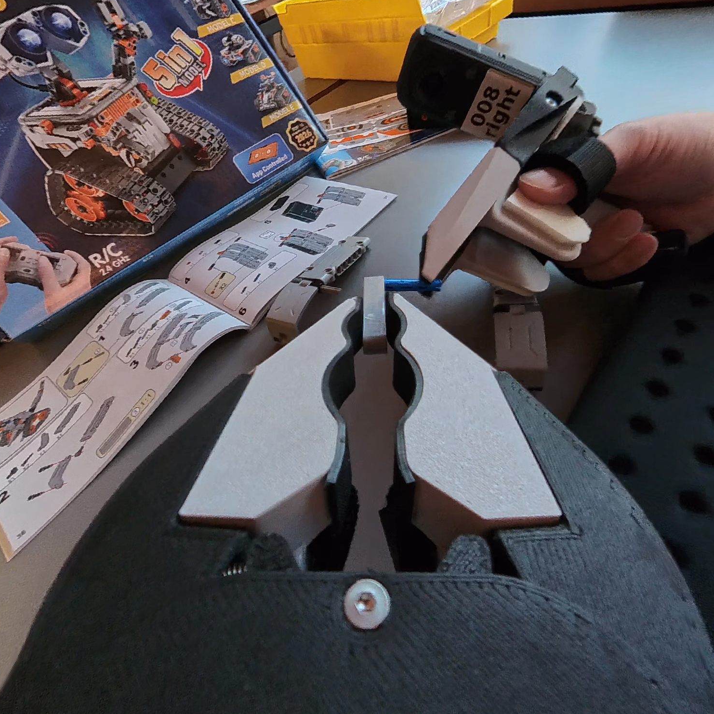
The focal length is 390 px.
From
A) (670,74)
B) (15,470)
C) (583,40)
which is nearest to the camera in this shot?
(15,470)

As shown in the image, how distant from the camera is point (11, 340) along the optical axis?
0.973 ft

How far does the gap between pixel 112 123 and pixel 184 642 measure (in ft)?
1.25

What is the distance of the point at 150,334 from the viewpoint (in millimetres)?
287

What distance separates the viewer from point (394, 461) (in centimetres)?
20.1

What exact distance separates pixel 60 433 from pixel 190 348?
0.325 feet

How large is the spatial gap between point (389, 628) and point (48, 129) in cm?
39.6

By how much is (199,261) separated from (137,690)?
34.1cm

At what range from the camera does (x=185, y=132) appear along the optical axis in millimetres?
328

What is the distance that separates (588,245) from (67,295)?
1.179ft

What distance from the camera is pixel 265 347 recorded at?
0.899 feet

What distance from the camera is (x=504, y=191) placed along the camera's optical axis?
0.501 feet

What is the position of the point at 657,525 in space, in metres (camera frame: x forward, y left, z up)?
(0.139, -0.110, -0.061)

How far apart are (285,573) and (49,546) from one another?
9.33 inches

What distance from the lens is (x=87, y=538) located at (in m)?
0.07

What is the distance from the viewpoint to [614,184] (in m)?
0.18

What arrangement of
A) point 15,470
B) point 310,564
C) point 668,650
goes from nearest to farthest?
point 668,650 → point 310,564 → point 15,470

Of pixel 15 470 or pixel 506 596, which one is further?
pixel 15 470

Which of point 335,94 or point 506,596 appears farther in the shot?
point 335,94

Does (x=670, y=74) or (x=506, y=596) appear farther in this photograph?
(x=670, y=74)

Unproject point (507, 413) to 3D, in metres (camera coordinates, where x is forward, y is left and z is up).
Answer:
(0.083, -0.033, -0.012)

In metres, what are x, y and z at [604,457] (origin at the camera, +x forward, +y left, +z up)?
(0.157, -0.103, -0.041)

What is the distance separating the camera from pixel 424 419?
8.3 centimetres
